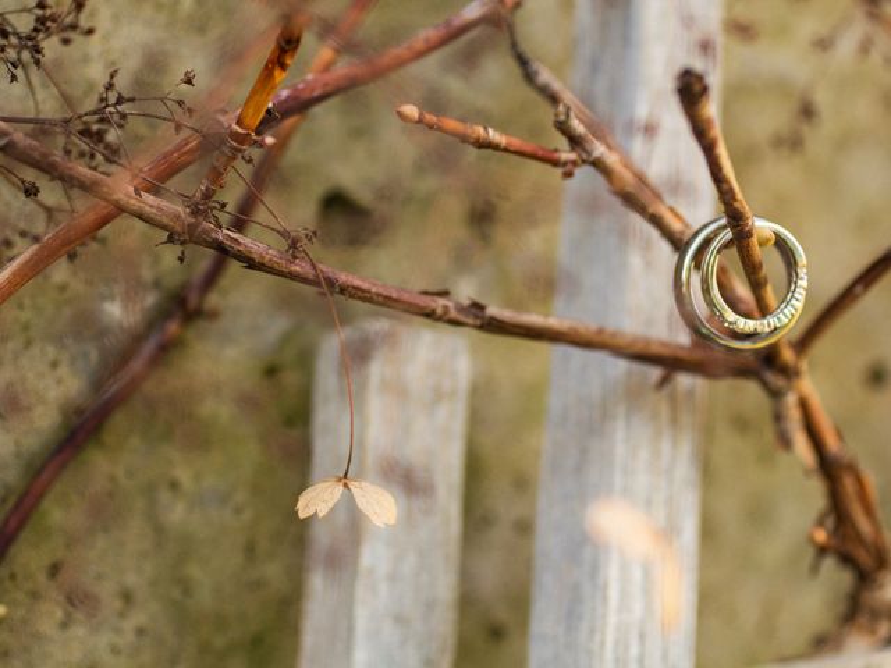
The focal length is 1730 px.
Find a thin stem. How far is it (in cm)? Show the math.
Pixel: (254, 106)
Edge pixels: (202, 201), (304, 14)
Apparent size = √((304 - 202)² + (201 - 14)²) = 213 px
Physical size ≈ 3.1 cm
Distance from the camera = focal length × physical size / apparent size = 1730 × 3.1 / 213 = 25.2 cm
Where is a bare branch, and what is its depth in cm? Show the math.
Pixel: (487, 138)
Edge pixels: (396, 110), (577, 164)
Apparent size = √((577 - 396)² + (164 - 110)²) = 189 px
Physical size ≈ 3.0 cm
Distance from the camera = focal length × physical size / apparent size = 1730 × 3.0 / 189 = 27.5 cm
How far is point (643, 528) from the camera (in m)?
0.34
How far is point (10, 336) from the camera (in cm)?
30.4
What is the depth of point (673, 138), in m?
0.36
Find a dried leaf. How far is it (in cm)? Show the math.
Pixel: (643, 549)
Edge pixels: (602, 498), (680, 619)
Apparent size = √((680 - 602)² + (619 - 498)²) = 144 px
Physical size ≈ 2.9 cm
Distance from the camera = focal length × physical size / apparent size = 1730 × 2.9 / 144 = 34.8 cm
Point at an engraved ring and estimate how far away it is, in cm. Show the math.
Pixel: (717, 304)
Edge pixels: (675, 270), (802, 308)
Apparent size = √((802 - 675)² + (308 - 270)²) = 133 px
Physical size ≈ 2.1 cm
Distance from the camera = focal length × physical size / apparent size = 1730 × 2.1 / 133 = 27.3 cm
